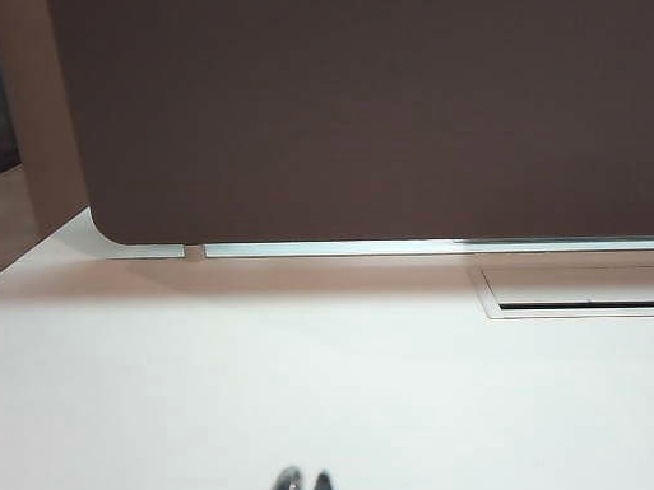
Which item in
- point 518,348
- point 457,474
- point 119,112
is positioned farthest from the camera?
point 119,112

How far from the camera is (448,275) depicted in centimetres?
60.1

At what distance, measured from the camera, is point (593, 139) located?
58.3 centimetres

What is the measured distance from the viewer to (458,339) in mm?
483

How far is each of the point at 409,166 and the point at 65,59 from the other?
34.9cm

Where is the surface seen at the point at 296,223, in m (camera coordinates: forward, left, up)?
(0.641, 0.034, 0.024)

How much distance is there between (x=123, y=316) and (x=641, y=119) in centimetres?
54.1

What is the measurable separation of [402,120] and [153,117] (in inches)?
9.80

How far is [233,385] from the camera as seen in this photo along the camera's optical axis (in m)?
0.436

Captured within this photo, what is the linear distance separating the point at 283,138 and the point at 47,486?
376mm

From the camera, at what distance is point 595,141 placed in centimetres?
58.5

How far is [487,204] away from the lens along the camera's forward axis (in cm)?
62.1

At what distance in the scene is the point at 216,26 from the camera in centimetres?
55.4

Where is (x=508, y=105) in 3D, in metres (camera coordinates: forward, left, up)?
(0.572, -0.180, 0.140)

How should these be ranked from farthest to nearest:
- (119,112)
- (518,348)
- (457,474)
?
(119,112) > (518,348) > (457,474)

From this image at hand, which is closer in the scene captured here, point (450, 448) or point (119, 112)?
point (450, 448)

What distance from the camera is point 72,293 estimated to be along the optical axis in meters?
0.601

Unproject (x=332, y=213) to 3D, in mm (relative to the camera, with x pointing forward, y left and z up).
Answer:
(634, -6, 35)

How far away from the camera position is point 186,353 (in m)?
0.481

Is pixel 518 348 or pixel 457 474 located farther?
pixel 518 348

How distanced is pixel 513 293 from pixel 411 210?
5.65 inches

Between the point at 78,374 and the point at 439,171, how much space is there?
387 millimetres
